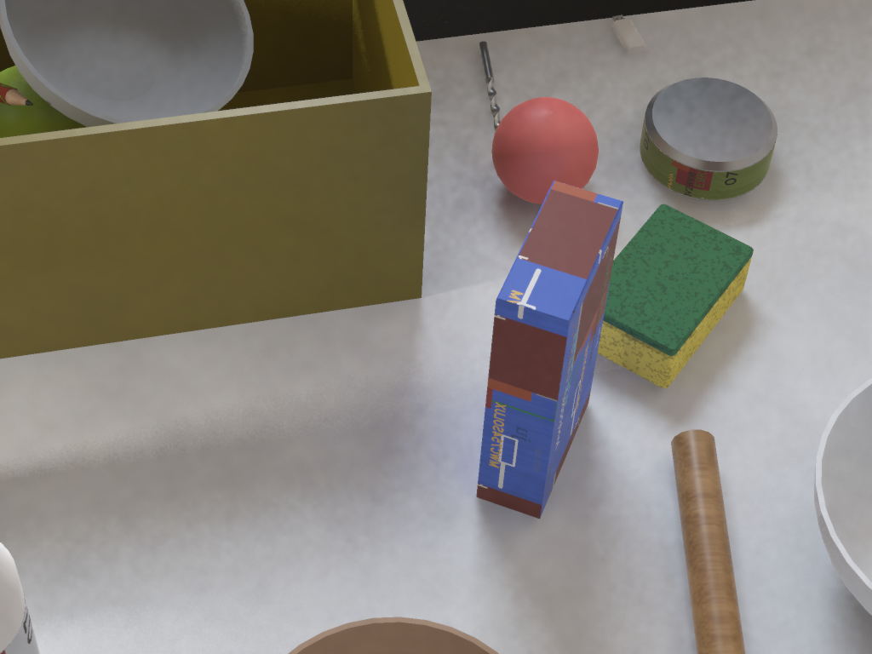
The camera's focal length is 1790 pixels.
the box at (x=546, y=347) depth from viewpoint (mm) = 871
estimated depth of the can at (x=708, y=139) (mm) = 1128
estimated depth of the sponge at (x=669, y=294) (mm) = 1042
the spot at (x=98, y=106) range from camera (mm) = 998
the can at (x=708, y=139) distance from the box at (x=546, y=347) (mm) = 311
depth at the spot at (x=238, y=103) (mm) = 1178
